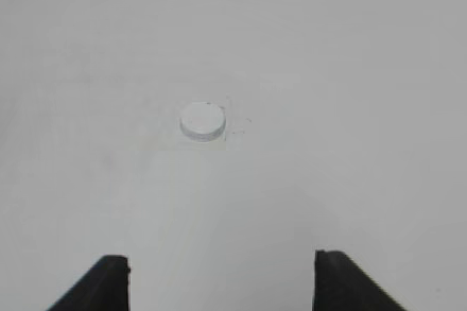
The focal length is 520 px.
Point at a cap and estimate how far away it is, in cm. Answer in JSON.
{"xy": [202, 122], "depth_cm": 44.7}
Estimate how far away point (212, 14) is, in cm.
54.2
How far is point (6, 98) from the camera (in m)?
0.45
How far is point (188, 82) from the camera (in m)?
0.48
